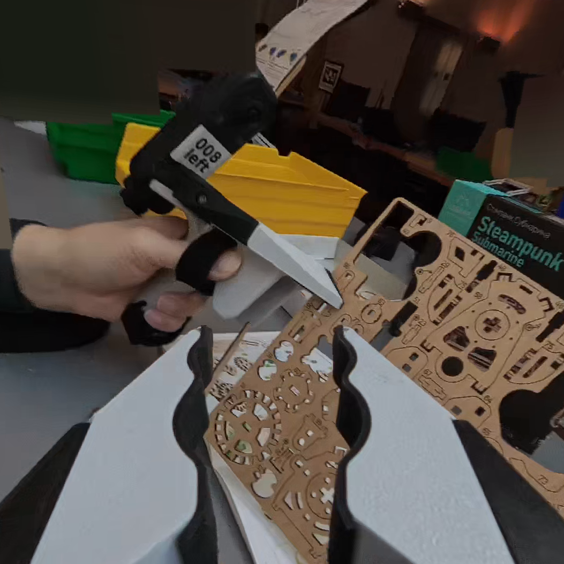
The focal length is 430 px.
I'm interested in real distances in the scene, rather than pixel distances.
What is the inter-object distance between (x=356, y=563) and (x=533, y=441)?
0.357m

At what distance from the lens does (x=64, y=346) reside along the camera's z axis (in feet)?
1.075

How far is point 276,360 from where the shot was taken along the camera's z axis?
0.251 meters

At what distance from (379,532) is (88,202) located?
2.224 ft

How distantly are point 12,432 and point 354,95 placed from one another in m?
5.108

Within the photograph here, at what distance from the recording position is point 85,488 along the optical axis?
0.071 metres

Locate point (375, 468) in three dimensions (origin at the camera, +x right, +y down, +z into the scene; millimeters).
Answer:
(18, 35, 76)

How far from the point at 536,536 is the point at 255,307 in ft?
0.754

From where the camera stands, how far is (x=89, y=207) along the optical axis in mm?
636

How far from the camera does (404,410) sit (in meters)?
0.092

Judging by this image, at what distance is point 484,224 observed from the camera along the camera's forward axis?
400mm

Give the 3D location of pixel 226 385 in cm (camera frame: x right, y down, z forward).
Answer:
(-4.2, 8.0, 31.8)

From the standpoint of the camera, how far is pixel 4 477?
21.8cm

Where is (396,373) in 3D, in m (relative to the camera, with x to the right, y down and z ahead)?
(0.029, 0.024, 0.108)

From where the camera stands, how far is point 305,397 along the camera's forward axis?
0.236 meters

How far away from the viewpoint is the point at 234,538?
21.9cm
